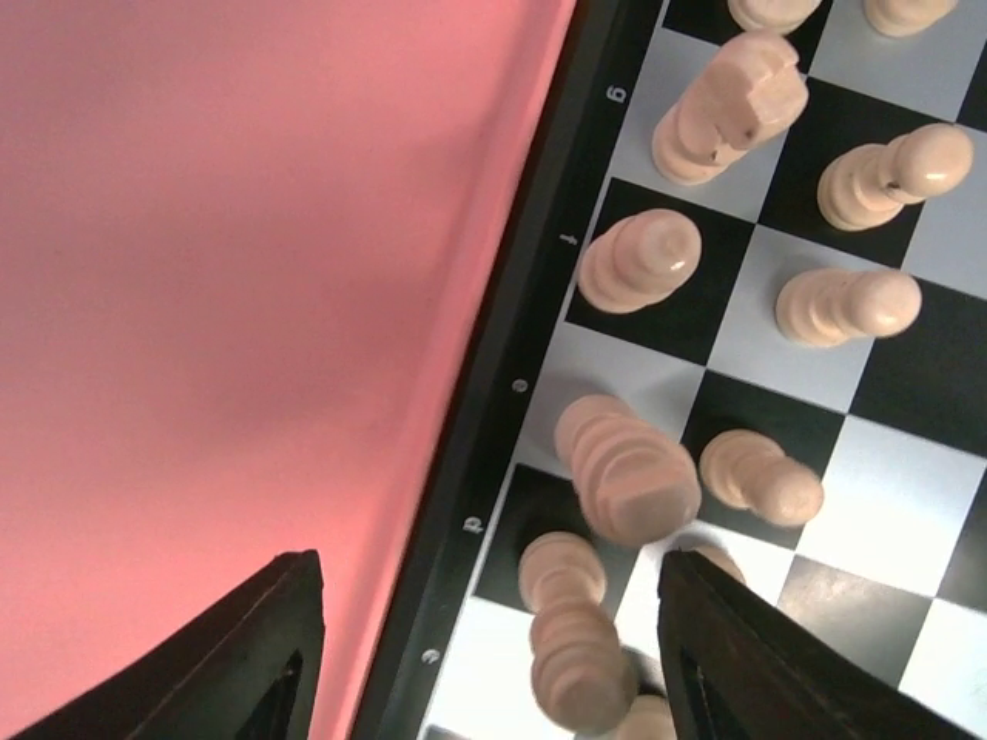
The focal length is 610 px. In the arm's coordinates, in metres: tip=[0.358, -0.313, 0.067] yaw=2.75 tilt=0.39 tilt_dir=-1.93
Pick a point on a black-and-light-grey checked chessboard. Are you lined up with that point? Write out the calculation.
Black-and-light-grey checked chessboard: pixel (882, 577)
Spot straight below the gripper: (494, 525)
Gap right in the image: about 0.084 m
Gap up in the image: about -0.011 m
Image right, in the arm's axes = (cos(yaw), sin(yaw)) = (cos(2.75), sin(2.75)) = (-0.924, 0.382)
Image up, in the arm's axes = (-sin(yaw), cos(yaw)) = (-0.382, -0.924)
Move = gap right * image right + gap up * image up = 0.084 * (-0.924, 0.382) + (-0.011) * (-0.382, -0.924) = (-0.073, 0.042) m
Goal = tip + move = (0.358, -0.313) + (-0.073, 0.042) = (0.285, -0.271) m
Distance to move = sqrt((-0.073)^2 + 0.042^2) = 0.084 m
Lined up (within 0.02 m)? 0.084 >= 0.02, so no
